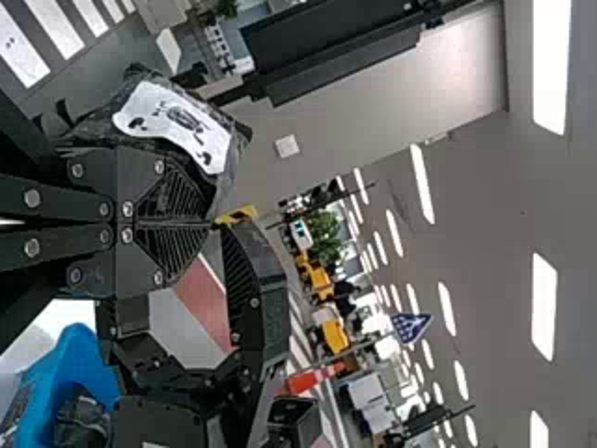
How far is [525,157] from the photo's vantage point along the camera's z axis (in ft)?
8.843

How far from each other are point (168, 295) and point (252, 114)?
1.469 metres

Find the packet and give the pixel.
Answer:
(183,126)

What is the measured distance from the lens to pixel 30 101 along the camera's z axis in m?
2.281

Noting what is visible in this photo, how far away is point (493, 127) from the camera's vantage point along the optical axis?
297.0 centimetres

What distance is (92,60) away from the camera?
3.387 m

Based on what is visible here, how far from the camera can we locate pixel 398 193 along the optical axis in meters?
6.861

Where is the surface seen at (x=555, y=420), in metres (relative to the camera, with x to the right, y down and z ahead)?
(2.638, 2.032, 3.906)

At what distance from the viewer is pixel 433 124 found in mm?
2651

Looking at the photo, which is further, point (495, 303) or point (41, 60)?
point (495, 303)

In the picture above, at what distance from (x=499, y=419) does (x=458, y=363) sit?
1.192m

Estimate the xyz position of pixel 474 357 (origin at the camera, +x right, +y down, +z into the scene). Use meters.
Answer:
(2.688, 2.037, 5.920)

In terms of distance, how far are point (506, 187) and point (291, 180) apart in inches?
69.69

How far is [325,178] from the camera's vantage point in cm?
272.9

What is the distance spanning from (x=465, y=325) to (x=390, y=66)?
4644 millimetres

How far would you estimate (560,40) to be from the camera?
194.3cm

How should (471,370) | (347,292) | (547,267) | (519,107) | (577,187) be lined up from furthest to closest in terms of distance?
(347,292) > (471,370) > (547,267) > (519,107) > (577,187)

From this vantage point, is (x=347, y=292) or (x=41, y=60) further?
(x=347, y=292)
